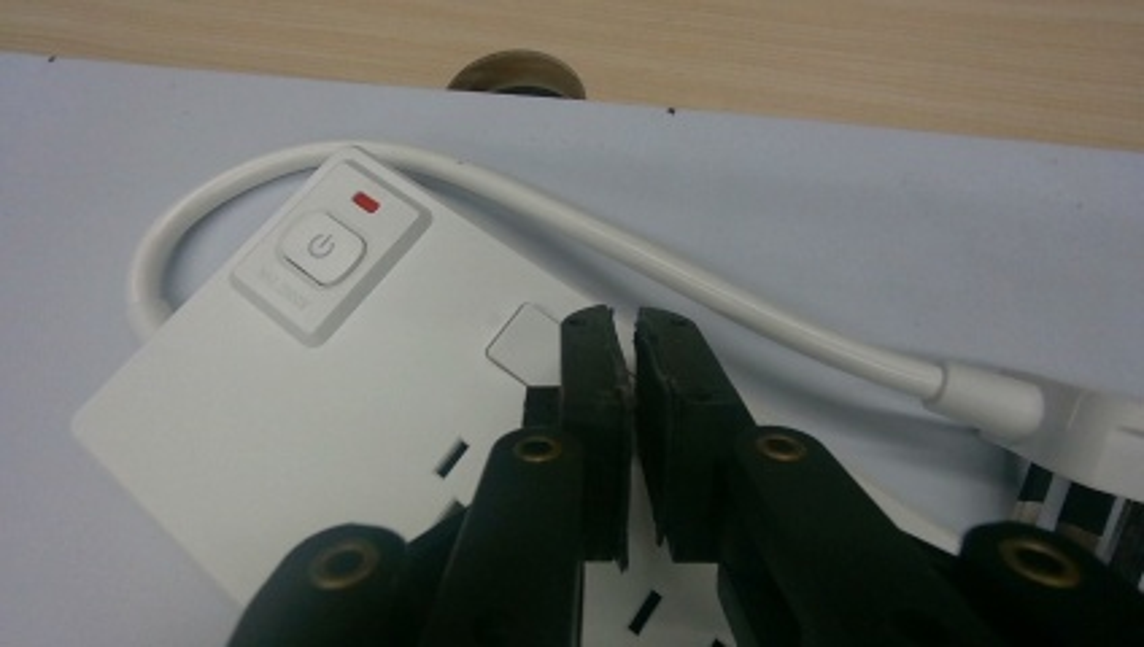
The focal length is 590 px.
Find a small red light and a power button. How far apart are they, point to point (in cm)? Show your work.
Small red light: at (362, 200), depth ≈ 13.0 cm
Power button: at (322, 249), depth ≈ 12.6 cm
Difference in the image plane ≈ 1.3 cm
Depth difference = 13.0 − 12.6 = 0.4 cm
Total distance = √(difference in the image plane² + depth difference²) = √(1.3² + 0.4²) = 1.4 cm
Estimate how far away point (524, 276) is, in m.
0.123
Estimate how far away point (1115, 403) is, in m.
0.097
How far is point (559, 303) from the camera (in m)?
0.121
